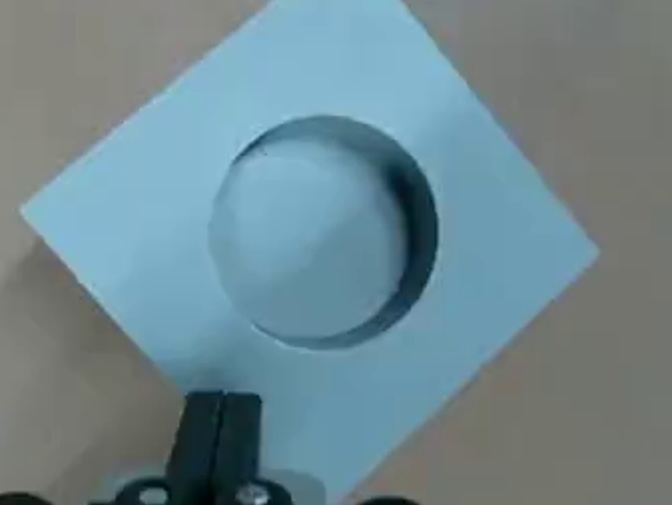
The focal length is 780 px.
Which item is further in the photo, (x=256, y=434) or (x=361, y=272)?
(x=361, y=272)

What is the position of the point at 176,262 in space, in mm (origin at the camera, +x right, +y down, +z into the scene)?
(-33, 2, 157)

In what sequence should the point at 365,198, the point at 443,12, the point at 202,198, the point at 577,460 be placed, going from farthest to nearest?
the point at 577,460, the point at 443,12, the point at 365,198, the point at 202,198

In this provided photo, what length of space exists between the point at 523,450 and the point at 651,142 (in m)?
0.11

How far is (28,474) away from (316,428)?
115 millimetres

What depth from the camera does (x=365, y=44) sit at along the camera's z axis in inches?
6.39

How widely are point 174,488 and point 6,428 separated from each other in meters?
0.14

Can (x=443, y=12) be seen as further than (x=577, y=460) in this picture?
No

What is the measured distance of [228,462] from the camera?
0.12 metres

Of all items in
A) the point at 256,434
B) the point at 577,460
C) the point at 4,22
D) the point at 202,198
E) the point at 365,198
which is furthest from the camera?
the point at 577,460

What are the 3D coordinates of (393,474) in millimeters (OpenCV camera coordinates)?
(18, 71, 259)

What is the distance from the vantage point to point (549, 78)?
0.852 feet

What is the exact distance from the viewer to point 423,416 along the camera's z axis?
0.17 meters

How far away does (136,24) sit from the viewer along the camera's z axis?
0.752 feet

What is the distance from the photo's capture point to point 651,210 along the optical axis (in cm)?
27.1

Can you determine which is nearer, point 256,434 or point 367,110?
point 256,434

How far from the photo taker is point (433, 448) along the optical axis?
26.1 centimetres

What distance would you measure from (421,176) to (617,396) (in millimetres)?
144

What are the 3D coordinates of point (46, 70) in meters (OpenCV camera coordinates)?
(-0.088, -0.055, 0.225)

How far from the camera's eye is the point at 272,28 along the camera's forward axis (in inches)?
6.18

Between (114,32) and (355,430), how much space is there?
5.52 inches

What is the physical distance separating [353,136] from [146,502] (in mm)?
92

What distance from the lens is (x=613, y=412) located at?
0.899 ft
